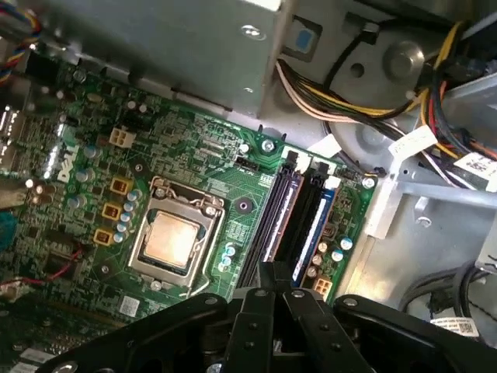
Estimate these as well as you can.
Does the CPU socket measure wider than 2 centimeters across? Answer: Yep
